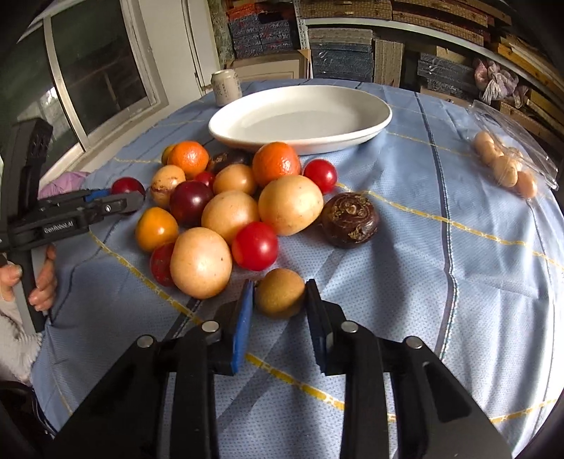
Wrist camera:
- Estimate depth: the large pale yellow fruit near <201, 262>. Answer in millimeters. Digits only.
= 119
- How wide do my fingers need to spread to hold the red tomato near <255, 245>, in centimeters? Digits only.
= 3.1
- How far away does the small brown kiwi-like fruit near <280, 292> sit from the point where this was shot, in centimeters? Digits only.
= 11.0
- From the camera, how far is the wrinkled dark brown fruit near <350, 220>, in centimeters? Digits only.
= 13.9
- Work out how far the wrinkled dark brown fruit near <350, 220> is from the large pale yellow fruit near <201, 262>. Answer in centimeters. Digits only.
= 9.8
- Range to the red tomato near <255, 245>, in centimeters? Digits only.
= 13.3
